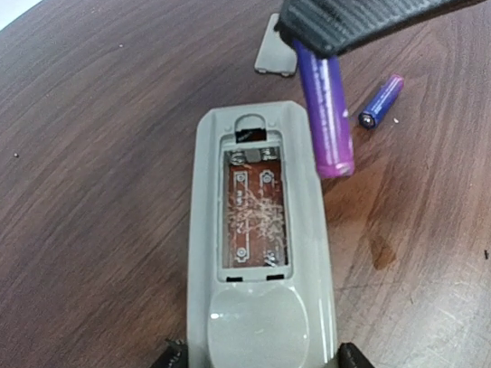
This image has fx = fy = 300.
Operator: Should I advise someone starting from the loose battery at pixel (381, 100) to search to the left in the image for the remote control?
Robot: Yes.
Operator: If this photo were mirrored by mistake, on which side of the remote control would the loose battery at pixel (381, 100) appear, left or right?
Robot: Left.
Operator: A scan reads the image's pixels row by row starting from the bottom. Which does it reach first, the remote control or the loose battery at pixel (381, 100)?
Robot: The remote control.
